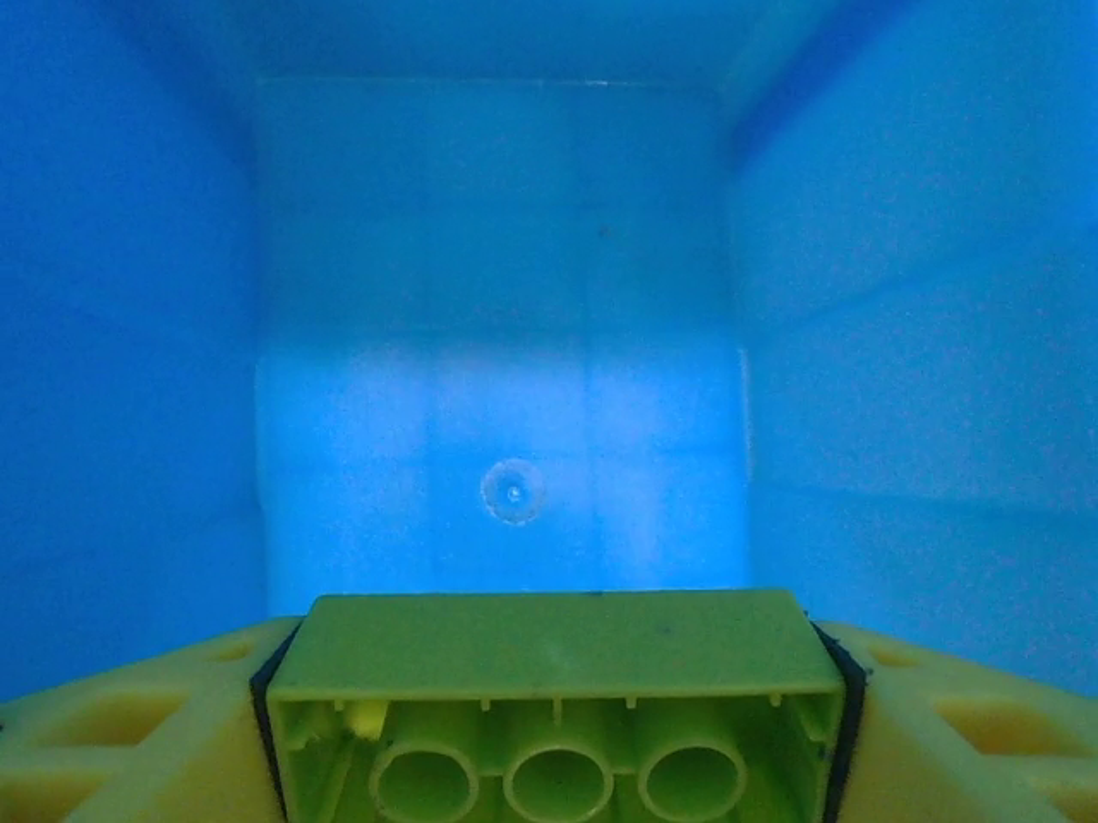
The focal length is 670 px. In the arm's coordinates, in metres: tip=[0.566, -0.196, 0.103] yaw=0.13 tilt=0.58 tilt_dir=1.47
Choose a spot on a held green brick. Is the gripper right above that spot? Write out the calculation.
Held green brick: pixel (549, 684)
Going straight down, the gripper lands at: (558, 655)
Error right in the picture ≈ -0.005 m
Error up in the picture ≈ 0.004 m
Picture right, in the arm's axes = (cos(yaw), sin(yaw)) = (cos(0.13), sin(0.13)) = (0.992, 0.130)
Picture up, in the arm's axes = (-sin(yaw), cos(yaw)) = (-0.130, 0.992)
Move = error right × picture right + error up × picture up = -0.005 × (0.992, 0.130) + 0.004 × (-0.130, 0.992) = (-0.005, 0.003) m
Target = tip + move = (0.566, -0.196) + (-0.005, 0.003) = (0.561, -0.193) m
Length of the move = √((-0.005)² + 0.003²) = 0.006 m
Lined up (within 0.02 m)? 0.006 < 0.02, so yes
